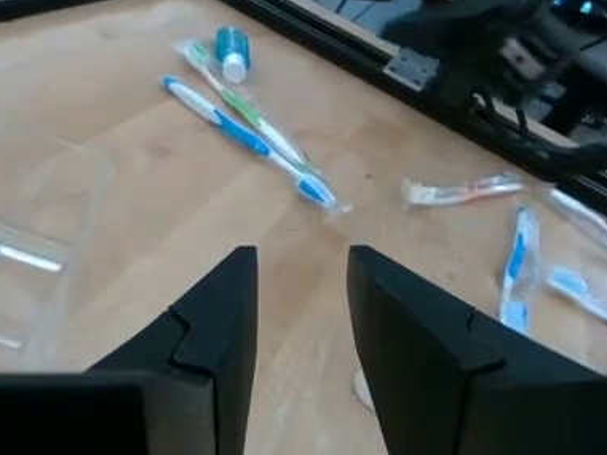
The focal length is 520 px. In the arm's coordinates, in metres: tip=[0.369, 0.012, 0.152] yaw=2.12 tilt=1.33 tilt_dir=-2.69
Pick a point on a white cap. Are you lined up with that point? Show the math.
White cap: at (235, 69)
Where the gripper would land, going straight down: below the picture
Offset right in the picture ≈ 0.021 m
Offset up in the picture ≈ 0.382 m
Picture right, in the arm's axes = (cos(yaw), sin(yaw)) = (cos(2.12), sin(2.12)) = (-0.522, 0.853)
Picture up, in the arm's axes = (-sin(yaw), cos(yaw)) = (-0.853, -0.522)
Move = offset right × picture right + offset up × picture up = 0.021 × (-0.522, 0.853) + 0.382 × (-0.853, -0.522) = (-0.337, -0.181) m
Target = tip + move = (0.369, 0.012) + (-0.337, -0.181) = (0.032, -0.169) m
Distance to move = √((-0.337)² + (-0.181)²) = 0.383 m
Lined up (within 0.02 m)? 0.383 ≥ 0.02, so no
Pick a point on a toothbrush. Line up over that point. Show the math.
Toothbrush: at (313, 189)
Where the gripper would land, going straight down: below the picture
Offset right in the picture ≈ 0.091 m
Offset up in the picture ≈ 0.239 m
Picture right, in the arm's axes = (cos(yaw), sin(yaw)) = (cos(2.12), sin(2.12)) = (-0.522, 0.853)
Picture up, in the arm's axes = (-sin(yaw), cos(yaw)) = (-0.853, -0.522)
Move = offset right × picture right + offset up × picture up = 0.091 × (-0.522, 0.853) + 0.239 × (-0.853, -0.522) = (-0.251, -0.047) m
Target = tip + move = (0.369, 0.012) + (-0.251, -0.047) = (0.118, -0.035) m
Distance to move = √((-0.251)² + (-0.047)²) = 0.255 m
Lined up before moving (within 0.02 m)? 0.255 ≥ 0.02, so no
